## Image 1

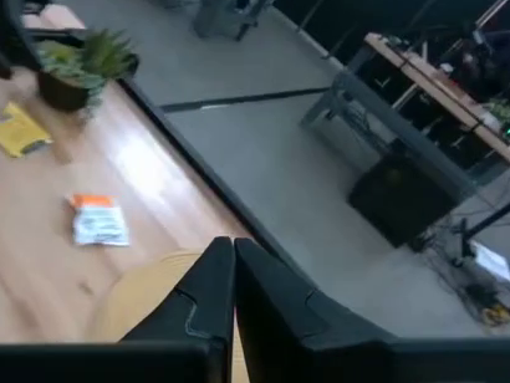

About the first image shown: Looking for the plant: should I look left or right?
Left

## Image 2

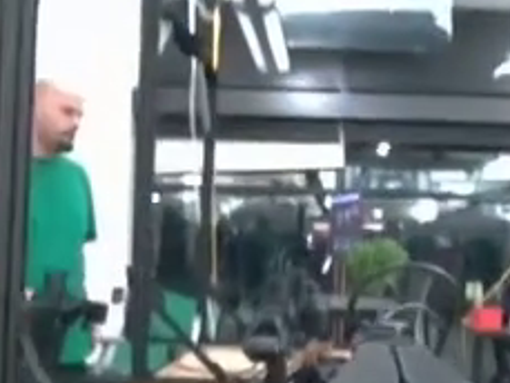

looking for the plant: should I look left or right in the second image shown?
Right

